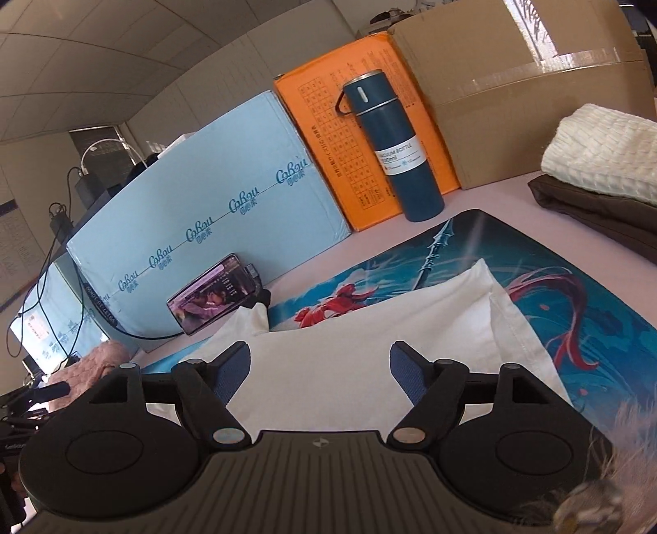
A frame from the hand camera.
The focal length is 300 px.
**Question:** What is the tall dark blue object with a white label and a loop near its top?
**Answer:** An insulated bottle

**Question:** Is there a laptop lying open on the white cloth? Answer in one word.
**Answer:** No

**Question:** how far apart the orange box near (349, 136) and the printed blue mat near (575, 288)
Roughly is fine.
**Answer:** approximately 15 inches

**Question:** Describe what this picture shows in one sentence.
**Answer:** A black gripper is held over a white cloth on a tabletop, with a colourful mat, boxes, a bottle, a small screen and folded fabrics around it.

**Question:** Need depth of the printed blue mat near (575, 288) from the camera. Roughly is fine.
**Answer:** approximately 7 inches

